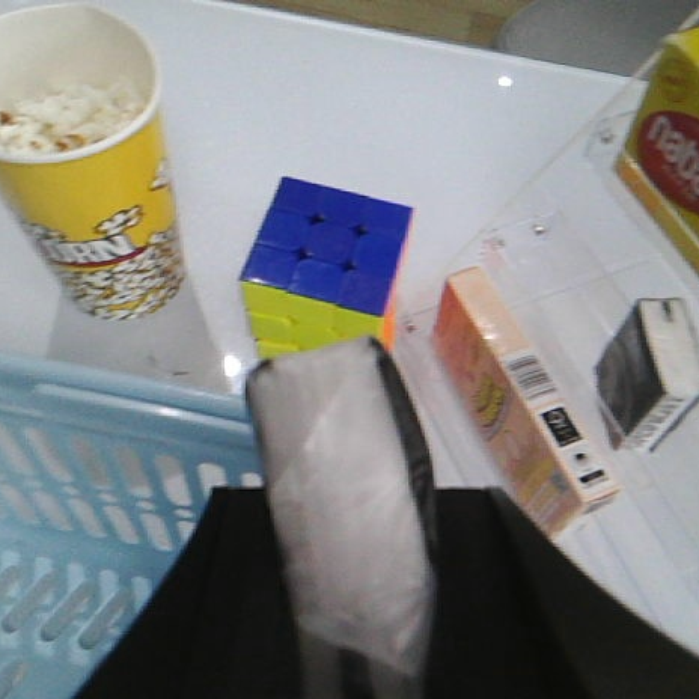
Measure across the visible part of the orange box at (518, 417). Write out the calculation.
True size ≈ 15.5 cm
Opposite edges: (442, 293), (578, 515)
Size in the image = √((578 - 442)² + (515 - 293)²) = 260 px
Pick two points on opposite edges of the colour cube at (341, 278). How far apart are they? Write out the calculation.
True size ≈ 9.0 cm
Opposite edges: (245, 262), (394, 287)
Size in the image = √((394 - 245)² + (287 - 262)²) = 151 px
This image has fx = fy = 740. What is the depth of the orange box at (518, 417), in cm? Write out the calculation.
Depth = focal length × true size / size in the image = 740 × 15.5 / 260 = 44.1 cm
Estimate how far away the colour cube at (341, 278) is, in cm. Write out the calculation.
Depth = focal length × true size / size in the image = 740 × 9.0 / 151 = 44.1 cm
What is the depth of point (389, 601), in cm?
9.1
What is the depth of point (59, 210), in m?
0.396
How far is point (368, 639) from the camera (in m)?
0.089
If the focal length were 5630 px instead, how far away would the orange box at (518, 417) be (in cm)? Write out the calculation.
Depth = focal length × true size / size in the image = 5630 × 15.5 / 260 = 335.6 cm
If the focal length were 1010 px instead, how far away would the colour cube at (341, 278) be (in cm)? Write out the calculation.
Depth = focal length × true size / size in the image = 1010 × 9.0 / 151 = 60.2 cm
